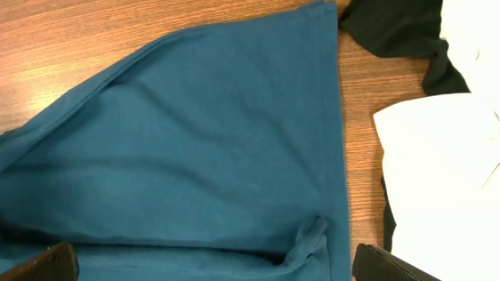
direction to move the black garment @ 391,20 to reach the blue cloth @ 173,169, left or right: left
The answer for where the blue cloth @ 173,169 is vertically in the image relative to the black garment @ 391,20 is down.
